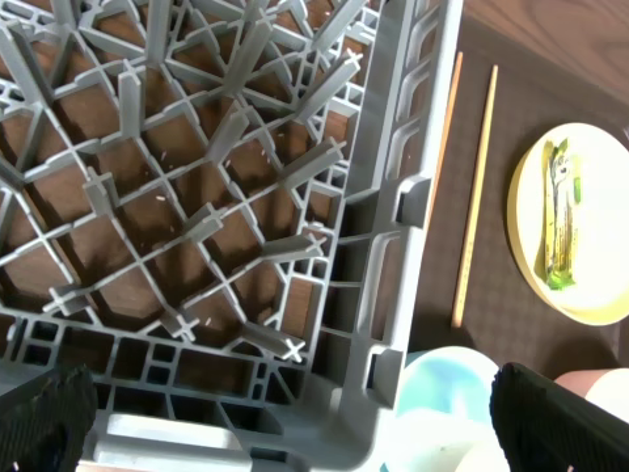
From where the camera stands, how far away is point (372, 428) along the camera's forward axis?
0.215m

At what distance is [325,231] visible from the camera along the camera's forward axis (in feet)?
0.996

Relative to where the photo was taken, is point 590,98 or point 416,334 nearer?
point 416,334

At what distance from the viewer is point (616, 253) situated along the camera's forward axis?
0.437 meters

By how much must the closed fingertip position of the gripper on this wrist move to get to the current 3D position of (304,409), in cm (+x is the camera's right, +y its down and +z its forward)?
(0.0, 7.6, 17.5)

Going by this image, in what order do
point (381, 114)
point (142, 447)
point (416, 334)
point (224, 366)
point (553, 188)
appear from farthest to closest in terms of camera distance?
point (553, 188)
point (416, 334)
point (381, 114)
point (224, 366)
point (142, 447)

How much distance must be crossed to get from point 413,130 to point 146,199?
17.2 centimetres

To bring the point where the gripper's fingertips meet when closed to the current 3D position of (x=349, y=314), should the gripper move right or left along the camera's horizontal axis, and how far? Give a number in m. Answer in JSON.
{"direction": "right", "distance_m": 0.029}

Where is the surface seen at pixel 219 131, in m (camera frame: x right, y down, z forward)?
(-0.052, -0.056, 0.227)

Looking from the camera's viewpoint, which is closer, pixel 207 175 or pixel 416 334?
pixel 207 175

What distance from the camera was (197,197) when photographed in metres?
0.279

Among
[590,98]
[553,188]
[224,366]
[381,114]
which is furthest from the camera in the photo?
[590,98]

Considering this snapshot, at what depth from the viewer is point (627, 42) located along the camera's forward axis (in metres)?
0.488

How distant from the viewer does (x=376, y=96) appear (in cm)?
31.0

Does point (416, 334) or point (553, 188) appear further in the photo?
point (553, 188)

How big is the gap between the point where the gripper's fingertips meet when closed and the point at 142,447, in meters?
0.112

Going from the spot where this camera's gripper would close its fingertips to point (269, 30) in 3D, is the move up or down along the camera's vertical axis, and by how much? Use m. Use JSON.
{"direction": "up", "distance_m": 0.141}

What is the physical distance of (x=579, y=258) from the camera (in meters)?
0.418

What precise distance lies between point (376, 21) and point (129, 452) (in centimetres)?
33.0

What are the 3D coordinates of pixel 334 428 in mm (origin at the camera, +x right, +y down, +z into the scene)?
(11, 107, 238)

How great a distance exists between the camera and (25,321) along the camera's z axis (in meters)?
0.225

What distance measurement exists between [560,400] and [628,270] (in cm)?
44.6

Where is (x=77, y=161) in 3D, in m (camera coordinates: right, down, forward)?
(-0.136, -0.043, 0.236)

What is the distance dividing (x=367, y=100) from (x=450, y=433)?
23.6 cm

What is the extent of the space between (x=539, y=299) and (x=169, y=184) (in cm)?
33.5

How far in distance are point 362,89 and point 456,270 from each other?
16.6 cm

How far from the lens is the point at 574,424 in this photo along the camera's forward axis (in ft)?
0.231
